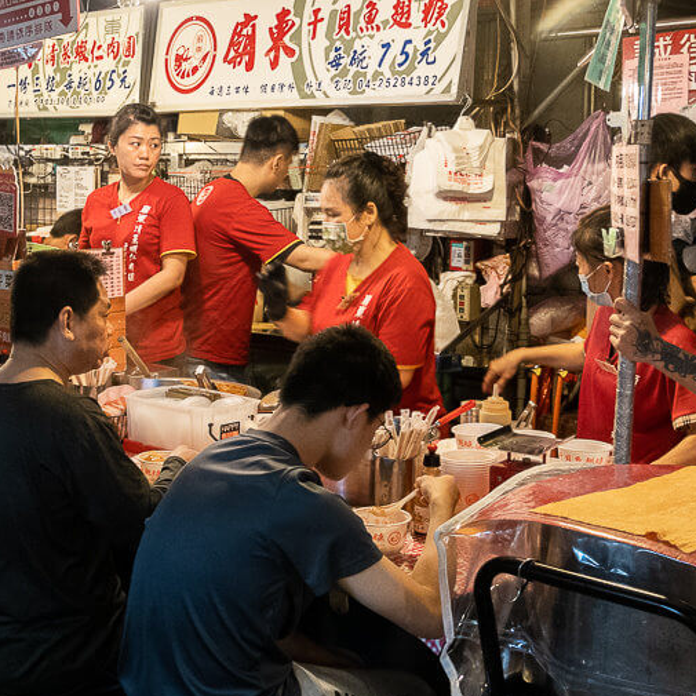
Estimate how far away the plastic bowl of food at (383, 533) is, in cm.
299.0
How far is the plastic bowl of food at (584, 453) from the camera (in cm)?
329.5
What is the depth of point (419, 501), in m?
3.209
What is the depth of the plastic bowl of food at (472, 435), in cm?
349.2
